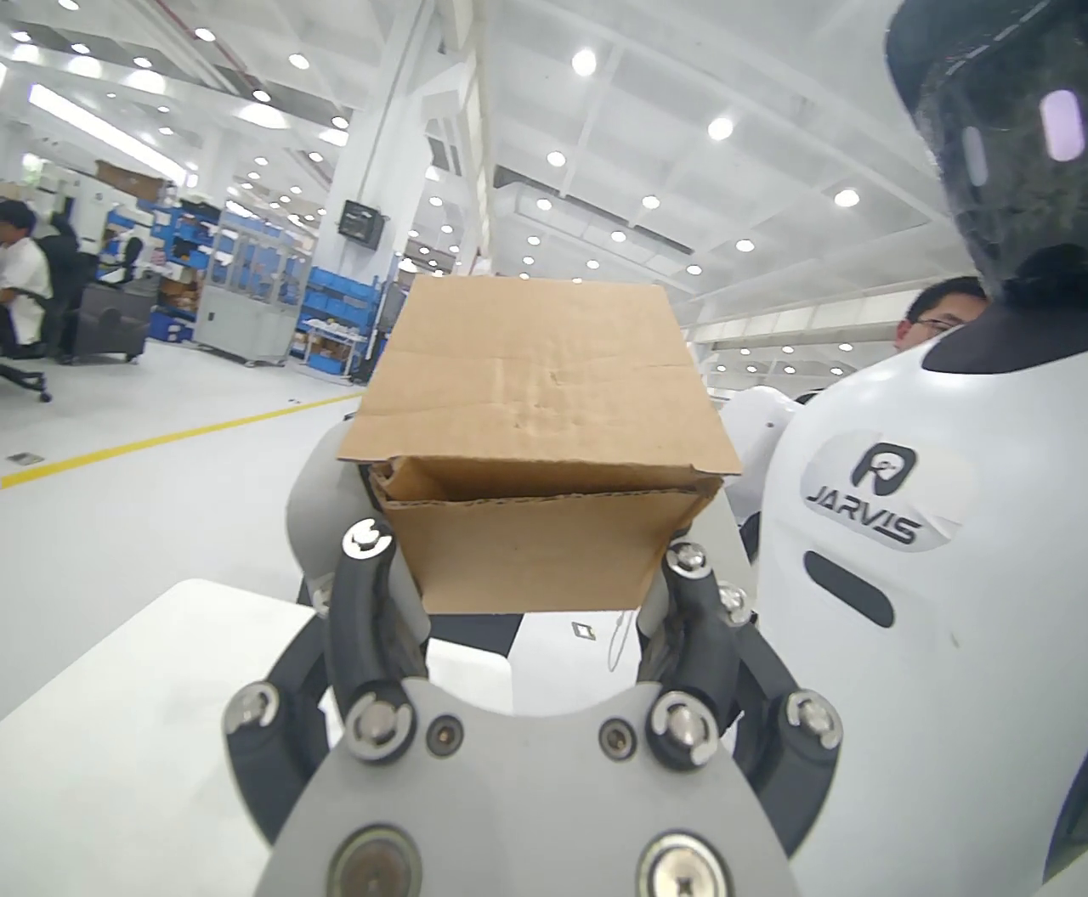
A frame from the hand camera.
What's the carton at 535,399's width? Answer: ~8.0 centimeters
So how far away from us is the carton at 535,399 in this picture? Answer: ~9.2 centimeters
